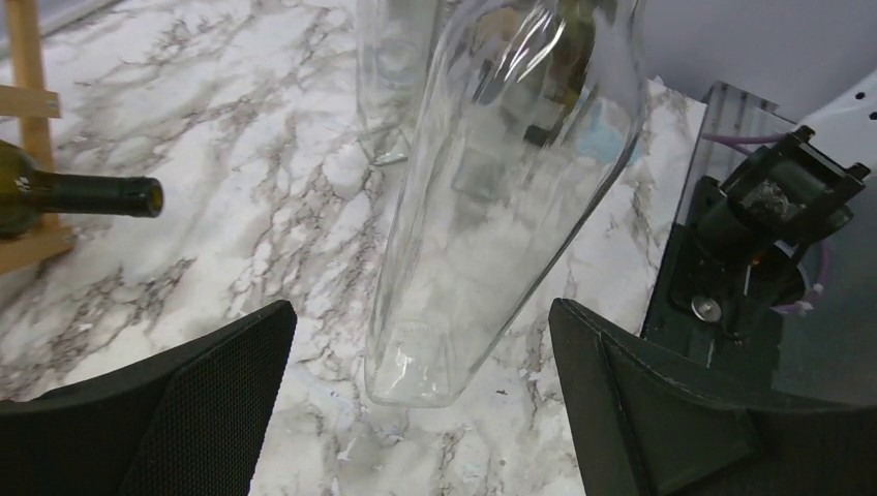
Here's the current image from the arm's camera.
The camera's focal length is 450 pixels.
Operator: Gust hitting the wine rack at pixel 31,103 on its centre-facing side: would it move left or right in the photo?
Robot: left
Operator: Which direction, left or right, do you sweep the bottle at pixel 37,191 to get it closer to the gripper, as the camera sees it?
Robot: right
